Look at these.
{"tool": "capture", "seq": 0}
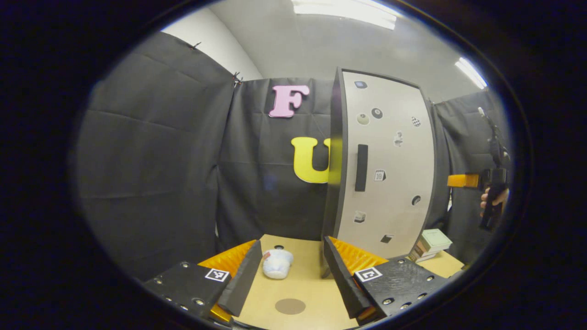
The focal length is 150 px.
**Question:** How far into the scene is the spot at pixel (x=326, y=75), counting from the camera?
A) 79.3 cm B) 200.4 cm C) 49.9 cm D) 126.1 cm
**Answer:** B

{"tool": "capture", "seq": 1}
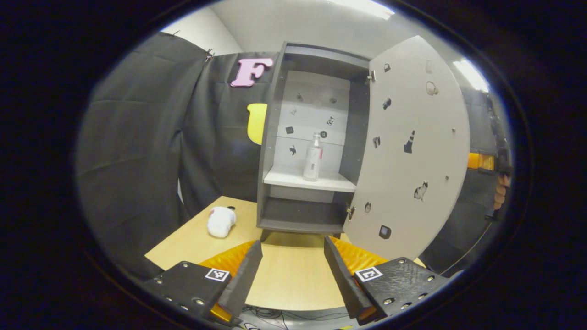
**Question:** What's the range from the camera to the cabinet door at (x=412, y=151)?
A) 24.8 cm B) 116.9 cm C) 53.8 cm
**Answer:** A

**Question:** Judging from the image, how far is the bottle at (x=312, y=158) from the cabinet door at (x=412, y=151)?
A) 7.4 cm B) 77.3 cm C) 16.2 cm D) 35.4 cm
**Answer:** D

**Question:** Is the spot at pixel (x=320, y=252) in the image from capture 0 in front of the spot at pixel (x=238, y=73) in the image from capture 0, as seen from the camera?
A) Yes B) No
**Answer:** A

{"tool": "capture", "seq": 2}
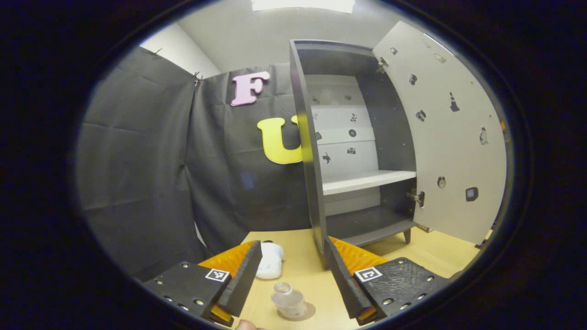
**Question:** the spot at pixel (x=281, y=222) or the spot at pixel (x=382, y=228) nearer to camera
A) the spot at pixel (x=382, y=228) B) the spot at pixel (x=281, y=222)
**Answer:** A

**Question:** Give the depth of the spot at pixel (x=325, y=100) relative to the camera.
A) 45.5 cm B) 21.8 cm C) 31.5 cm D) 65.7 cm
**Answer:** D

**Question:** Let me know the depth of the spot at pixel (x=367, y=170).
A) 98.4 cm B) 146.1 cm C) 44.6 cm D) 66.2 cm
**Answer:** D

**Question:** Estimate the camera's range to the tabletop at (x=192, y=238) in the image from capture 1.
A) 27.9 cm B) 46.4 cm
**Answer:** B

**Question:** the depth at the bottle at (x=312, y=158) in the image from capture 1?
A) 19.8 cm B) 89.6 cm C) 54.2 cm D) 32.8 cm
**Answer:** C

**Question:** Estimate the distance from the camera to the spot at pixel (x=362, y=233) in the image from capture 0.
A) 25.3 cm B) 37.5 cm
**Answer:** B

